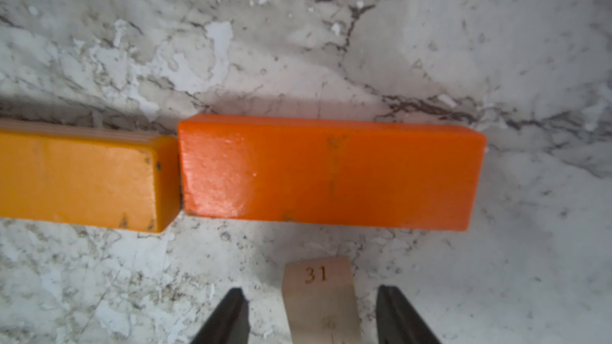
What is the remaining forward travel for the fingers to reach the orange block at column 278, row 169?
8 mm.
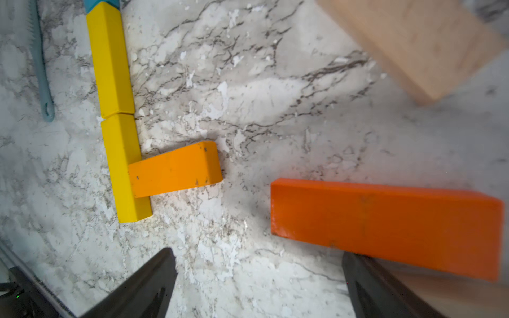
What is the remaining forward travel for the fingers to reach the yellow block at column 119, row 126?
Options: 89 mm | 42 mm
89 mm
